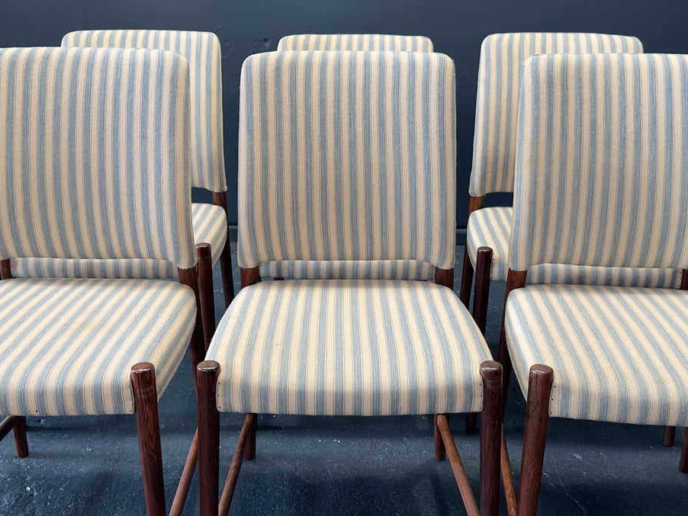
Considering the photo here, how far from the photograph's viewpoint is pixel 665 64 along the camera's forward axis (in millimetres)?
1335

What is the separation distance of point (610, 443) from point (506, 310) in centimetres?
59

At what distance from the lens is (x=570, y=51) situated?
2021 millimetres

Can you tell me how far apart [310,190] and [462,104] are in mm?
1642

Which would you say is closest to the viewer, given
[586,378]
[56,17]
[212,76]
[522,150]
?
[586,378]

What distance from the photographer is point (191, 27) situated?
2811 mm

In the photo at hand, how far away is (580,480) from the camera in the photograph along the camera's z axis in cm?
156

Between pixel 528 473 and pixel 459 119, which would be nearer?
pixel 528 473

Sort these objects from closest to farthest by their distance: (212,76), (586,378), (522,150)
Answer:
(586,378) → (522,150) → (212,76)

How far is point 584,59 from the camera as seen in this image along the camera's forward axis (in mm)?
1326

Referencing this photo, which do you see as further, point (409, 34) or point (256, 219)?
point (409, 34)

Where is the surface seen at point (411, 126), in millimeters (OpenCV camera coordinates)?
(140, -272, 1384)

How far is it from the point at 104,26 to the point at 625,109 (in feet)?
7.44

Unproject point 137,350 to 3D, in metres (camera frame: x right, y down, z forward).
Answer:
(-0.35, 0.15, 1.15)

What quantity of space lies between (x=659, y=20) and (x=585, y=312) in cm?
199

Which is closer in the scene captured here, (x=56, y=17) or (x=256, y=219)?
(x=256, y=219)

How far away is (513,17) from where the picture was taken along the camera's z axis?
2.77m

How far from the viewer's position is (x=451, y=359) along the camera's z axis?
1.12 meters

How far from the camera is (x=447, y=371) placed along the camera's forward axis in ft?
3.58

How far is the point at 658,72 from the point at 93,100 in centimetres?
114

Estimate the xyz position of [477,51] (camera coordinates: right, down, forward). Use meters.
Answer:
(0.56, -0.87, 2.80)

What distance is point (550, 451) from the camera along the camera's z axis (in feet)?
5.44

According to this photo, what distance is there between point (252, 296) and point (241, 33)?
1.80 metres
